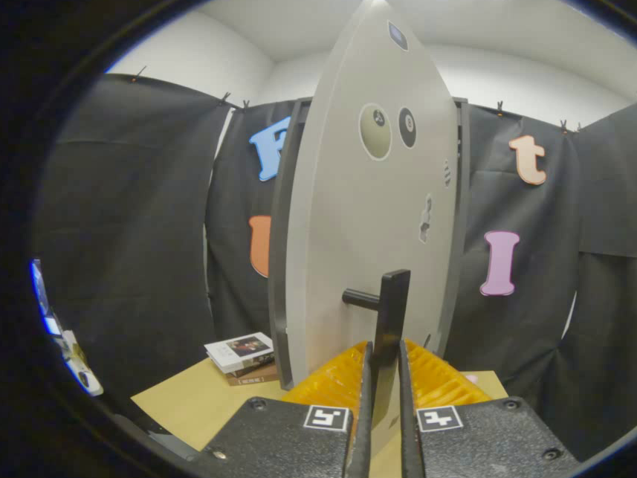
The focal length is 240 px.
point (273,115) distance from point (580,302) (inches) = 68
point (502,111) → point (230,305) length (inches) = 63
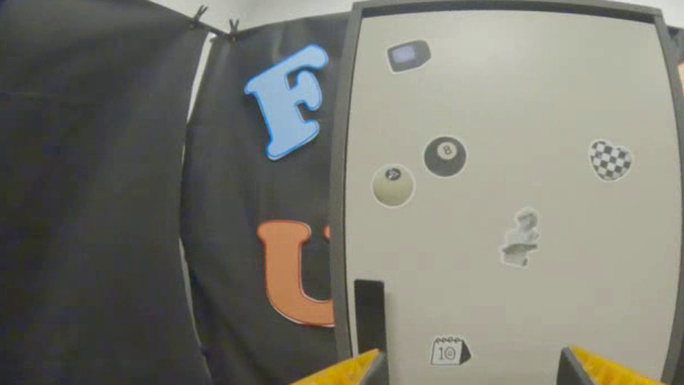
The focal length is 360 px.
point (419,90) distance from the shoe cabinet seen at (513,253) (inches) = 9
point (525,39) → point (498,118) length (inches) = 5
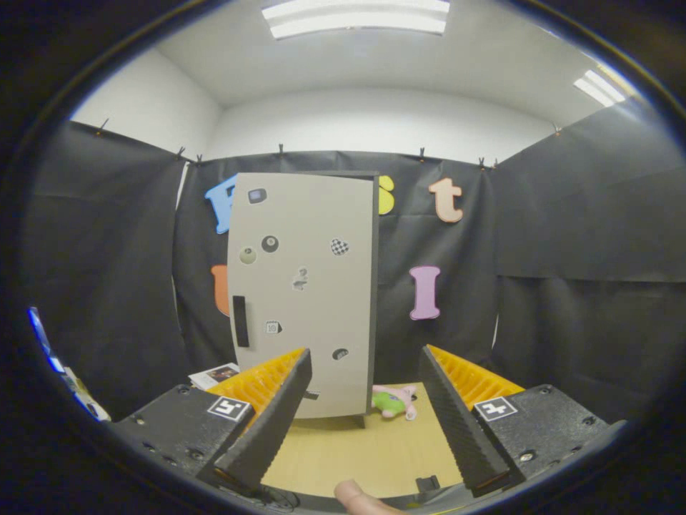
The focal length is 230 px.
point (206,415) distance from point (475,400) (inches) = 4
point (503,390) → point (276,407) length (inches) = 4
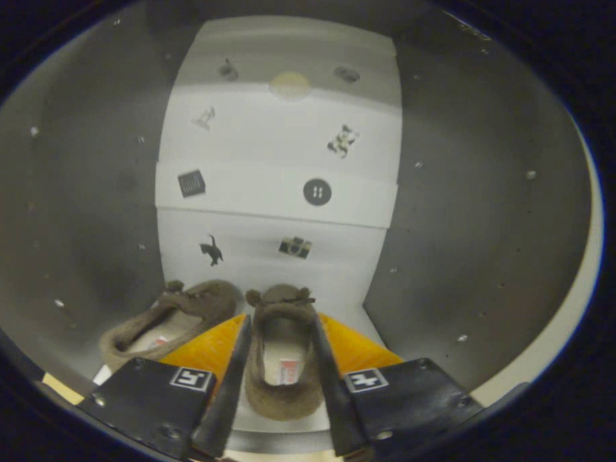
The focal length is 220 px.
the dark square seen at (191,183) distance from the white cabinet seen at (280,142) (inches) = 5
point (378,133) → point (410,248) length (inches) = 8
